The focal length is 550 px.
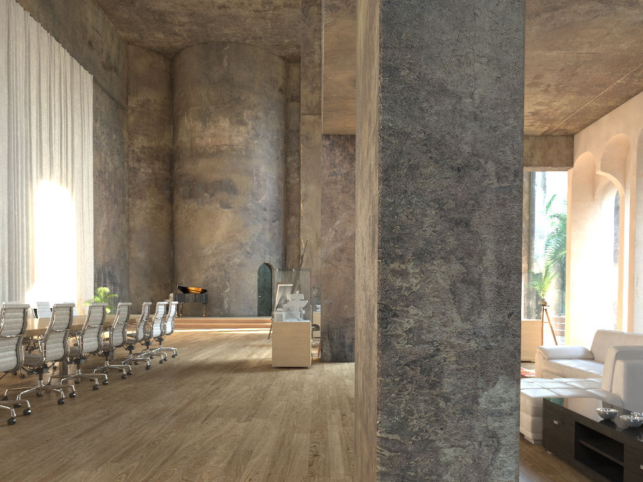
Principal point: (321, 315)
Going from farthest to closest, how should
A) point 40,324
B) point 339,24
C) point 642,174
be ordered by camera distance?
point 642,174 > point 40,324 > point 339,24

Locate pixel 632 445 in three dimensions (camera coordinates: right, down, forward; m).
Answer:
(1.59, 0.66, 2.82)

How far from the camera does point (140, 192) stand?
2314cm

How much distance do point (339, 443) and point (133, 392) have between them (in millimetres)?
3171

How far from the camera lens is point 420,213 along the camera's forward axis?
170 cm

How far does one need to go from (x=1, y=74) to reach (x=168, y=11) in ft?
28.7

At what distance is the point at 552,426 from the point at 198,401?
3.47m

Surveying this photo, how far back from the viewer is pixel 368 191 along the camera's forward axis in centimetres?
203

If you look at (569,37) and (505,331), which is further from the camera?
(569,37)

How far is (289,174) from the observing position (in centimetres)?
2460

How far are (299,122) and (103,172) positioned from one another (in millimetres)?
8822

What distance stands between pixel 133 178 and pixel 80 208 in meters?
5.51

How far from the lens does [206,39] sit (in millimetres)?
22264

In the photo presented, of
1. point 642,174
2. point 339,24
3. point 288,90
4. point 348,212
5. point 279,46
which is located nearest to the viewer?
point 339,24

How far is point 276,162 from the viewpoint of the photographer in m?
23.7

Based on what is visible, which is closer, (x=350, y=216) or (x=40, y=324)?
(x=40, y=324)

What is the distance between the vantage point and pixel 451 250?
1.70m

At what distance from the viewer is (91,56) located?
1920 cm

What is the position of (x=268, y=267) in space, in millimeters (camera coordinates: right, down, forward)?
(-2284, -2063, 23754)

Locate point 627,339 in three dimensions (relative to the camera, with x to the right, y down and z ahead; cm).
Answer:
(330, 26, 596)

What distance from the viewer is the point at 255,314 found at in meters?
23.2

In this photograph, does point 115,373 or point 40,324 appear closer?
point 40,324

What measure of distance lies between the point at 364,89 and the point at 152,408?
4050 millimetres
